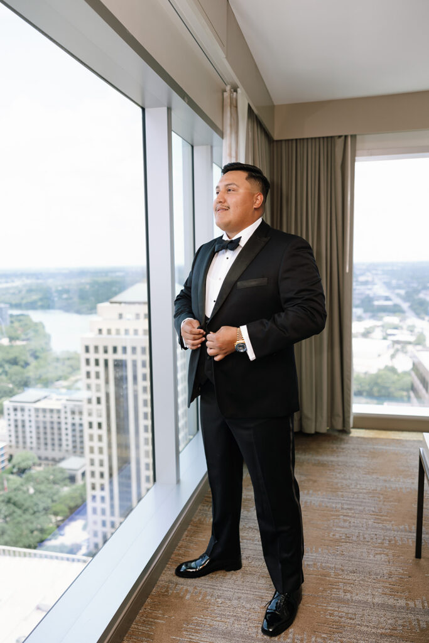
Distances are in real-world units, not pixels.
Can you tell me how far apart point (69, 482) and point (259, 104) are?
2565 mm

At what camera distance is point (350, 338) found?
386 centimetres

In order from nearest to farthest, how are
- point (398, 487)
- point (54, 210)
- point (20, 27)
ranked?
point (20, 27)
point (54, 210)
point (398, 487)

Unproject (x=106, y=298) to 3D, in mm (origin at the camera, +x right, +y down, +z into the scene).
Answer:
(-552, -117, 2428)

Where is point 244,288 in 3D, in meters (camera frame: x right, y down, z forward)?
(0.11, -0.12, 1.75)

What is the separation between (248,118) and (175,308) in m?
1.52

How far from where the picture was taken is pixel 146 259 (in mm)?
2488

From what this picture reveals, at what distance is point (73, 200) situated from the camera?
2.22 metres

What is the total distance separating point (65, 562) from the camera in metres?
1.98

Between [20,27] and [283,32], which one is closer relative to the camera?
[20,27]

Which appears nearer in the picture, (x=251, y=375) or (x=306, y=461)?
(x=251, y=375)

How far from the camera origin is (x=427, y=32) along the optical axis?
264cm

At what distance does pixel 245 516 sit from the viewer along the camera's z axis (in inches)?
101

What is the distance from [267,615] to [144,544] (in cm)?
60

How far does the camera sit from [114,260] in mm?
2438

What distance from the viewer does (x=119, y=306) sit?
8.23 feet

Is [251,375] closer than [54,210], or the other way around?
[251,375]

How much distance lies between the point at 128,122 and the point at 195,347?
4.32ft

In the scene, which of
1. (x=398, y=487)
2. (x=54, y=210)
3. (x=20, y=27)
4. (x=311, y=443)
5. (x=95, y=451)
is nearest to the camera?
(x=20, y=27)

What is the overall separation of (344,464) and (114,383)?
69.3 inches

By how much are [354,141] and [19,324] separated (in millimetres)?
3047

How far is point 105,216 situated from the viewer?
240 centimetres

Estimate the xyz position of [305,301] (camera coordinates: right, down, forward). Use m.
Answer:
(0.32, -0.07, 1.65)
